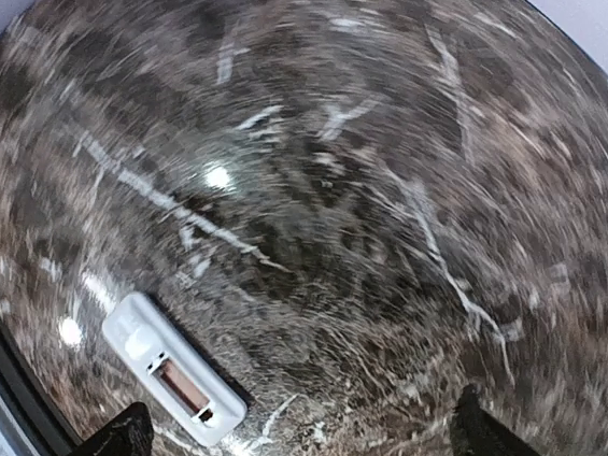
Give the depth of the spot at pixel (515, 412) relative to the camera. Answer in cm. Roughly 25.7cm from the viewpoint.
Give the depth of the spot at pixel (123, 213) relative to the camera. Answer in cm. Roughly 29.5cm from the viewpoint.
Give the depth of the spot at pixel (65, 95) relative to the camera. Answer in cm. Roughly 32.6cm from the viewpoint.
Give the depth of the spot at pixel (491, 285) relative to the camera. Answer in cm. Roughly 28.3cm from the viewpoint.
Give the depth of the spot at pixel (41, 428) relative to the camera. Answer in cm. Roughly 24.8cm from the viewpoint.
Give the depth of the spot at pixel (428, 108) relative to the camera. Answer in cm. Roughly 32.0cm from the viewpoint.
